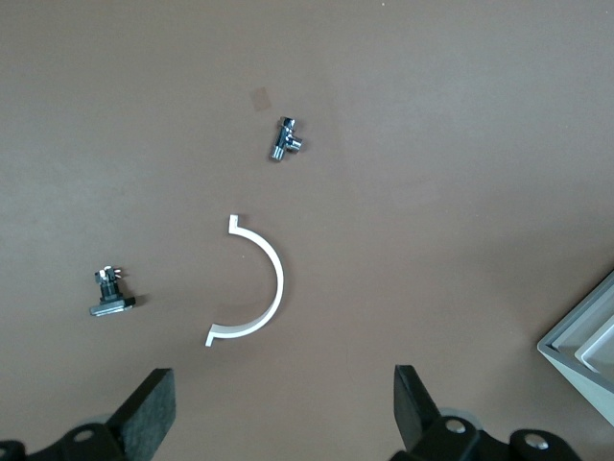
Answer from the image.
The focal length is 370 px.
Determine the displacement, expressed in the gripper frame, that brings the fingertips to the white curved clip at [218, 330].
12.4 cm to the left, then 11.1 cm down, then 36.8 cm forward
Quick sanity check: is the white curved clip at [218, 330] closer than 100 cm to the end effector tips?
yes
